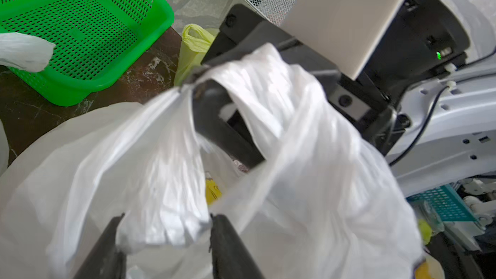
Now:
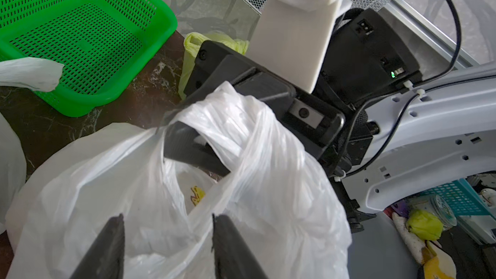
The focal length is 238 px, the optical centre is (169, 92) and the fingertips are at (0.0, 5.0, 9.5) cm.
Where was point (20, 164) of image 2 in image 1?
[2, 149]
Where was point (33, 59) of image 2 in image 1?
[21, 35]
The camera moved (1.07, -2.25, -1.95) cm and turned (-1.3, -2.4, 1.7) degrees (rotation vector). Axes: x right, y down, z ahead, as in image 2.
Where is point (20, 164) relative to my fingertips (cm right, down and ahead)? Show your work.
In image 1: (2, 149)
Lens distortion: small, but non-square pixels can throw off triangulation
Depth ≈ 26.6 cm
Right of the camera ≈ -16.7 cm
Down from the camera ≈ 7.5 cm
Offset = (right, down, depth) - fingertips = (-16.7, 7.5, 26.6) - (0.0, 5.0, 9.5) = (-16.7, 2.5, 17.1) cm
Is that point where the fingertips would close? no
